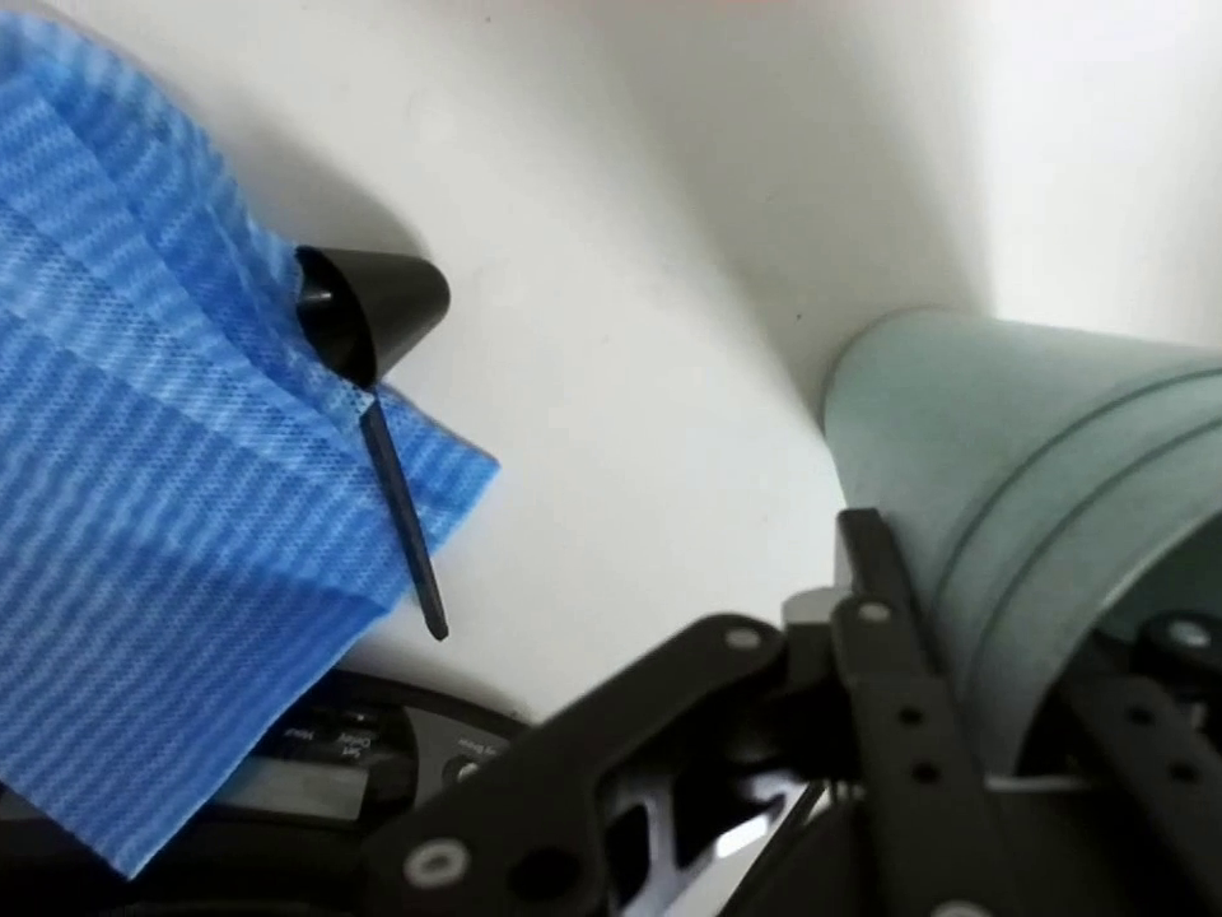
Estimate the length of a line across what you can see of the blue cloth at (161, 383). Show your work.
Real span: about 17.6 cm
Opposite edges: (161, 93), (161, 846)
Apparent span = 846 - 93 = 753 px
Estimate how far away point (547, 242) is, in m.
0.24
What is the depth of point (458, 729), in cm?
27.1
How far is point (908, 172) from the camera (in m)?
0.24
